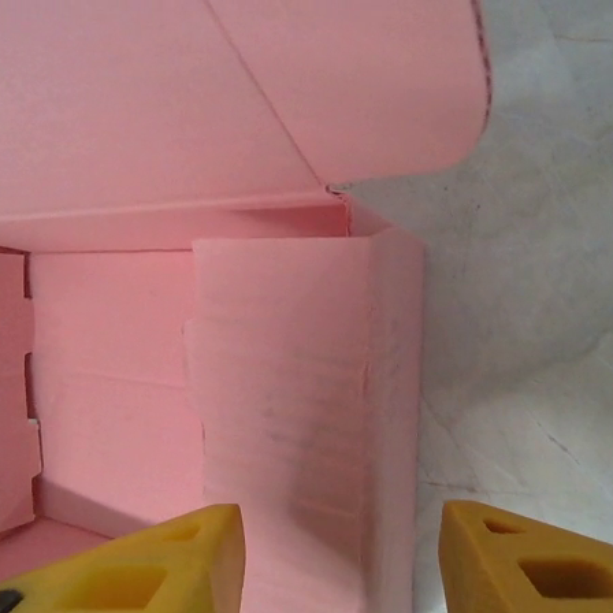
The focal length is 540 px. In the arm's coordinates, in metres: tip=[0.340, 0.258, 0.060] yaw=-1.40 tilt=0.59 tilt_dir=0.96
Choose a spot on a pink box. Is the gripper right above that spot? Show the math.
Pink box: pixel (156, 327)
Going straight down, the gripper lands at: (350, 523)
Gap right in the image ≈ -0.084 m
Gap up in the image ≈ 0.033 m
Image right, in the arm's axes = (cos(yaw), sin(yaw)) = (cos(-1.40), sin(-1.40)) = (0.170, -0.985)
Image up, in the arm's axes = (-sin(yaw), cos(yaw)) = (0.985, 0.170)
Move = gap right × image right + gap up × image up = -0.084 × (0.170, -0.985) + 0.033 × (0.985, 0.170) = (0.018, 0.088) m
Target = tip + move = (0.340, 0.258) + (0.018, 0.088) = (0.358, 0.346) m
Distance to move = √(0.018² + 0.088²) = 0.090 m
Lined up (within 0.02 m)? 0.090 ≥ 0.02, so no
